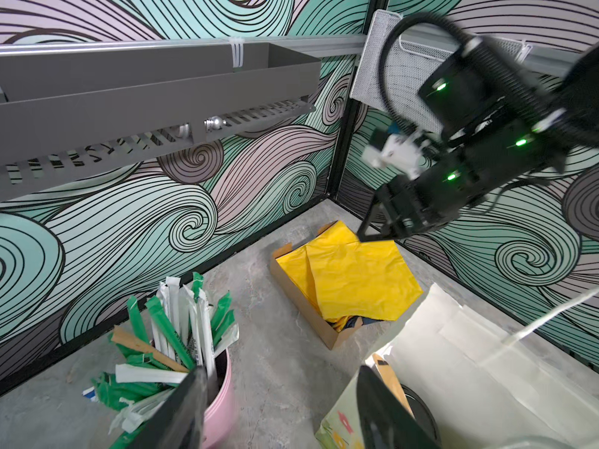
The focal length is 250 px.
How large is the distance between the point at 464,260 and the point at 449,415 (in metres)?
0.470

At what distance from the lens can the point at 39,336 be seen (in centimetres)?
37.7

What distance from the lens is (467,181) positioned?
10.80 inches

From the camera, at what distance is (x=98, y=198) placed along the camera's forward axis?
0.359 meters

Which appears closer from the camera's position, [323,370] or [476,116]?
[476,116]

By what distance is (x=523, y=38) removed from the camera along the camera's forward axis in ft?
1.530

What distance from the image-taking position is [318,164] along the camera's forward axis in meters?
0.762

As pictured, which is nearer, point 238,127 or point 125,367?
point 125,367

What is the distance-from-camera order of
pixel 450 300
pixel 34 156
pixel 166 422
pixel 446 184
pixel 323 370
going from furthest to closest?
pixel 323 370, pixel 446 184, pixel 450 300, pixel 34 156, pixel 166 422

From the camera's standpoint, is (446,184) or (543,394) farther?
(446,184)

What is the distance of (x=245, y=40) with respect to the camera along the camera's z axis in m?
0.372

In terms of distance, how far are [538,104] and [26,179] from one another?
15.77 inches

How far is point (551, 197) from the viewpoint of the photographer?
0.524m

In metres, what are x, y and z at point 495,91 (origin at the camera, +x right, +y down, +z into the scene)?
(0.166, -0.106, 0.231)

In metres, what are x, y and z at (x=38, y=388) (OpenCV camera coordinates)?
(-0.398, 0.233, 0.348)

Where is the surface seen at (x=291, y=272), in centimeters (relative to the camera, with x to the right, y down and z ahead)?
(-1.8, 9.4, 52.0)

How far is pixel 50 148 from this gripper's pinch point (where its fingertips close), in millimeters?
219

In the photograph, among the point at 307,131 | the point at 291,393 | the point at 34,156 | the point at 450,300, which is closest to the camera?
the point at 34,156

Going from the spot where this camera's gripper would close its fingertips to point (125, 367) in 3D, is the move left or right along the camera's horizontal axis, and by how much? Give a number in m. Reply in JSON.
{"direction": "left", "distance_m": 0.143}

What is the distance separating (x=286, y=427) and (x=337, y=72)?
2.215ft

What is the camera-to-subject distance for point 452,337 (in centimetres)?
25.9

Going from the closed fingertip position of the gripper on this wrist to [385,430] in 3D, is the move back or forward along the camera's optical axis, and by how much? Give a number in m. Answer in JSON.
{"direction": "back", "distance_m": 0.022}

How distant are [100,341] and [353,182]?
28.25 inches

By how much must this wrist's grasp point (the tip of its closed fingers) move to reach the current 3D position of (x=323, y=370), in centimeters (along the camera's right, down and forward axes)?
(4.7, 18.4, 34.2)

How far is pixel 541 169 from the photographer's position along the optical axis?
0.247 meters

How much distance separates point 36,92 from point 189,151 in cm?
21.1

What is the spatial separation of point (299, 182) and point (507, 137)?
1.724 feet
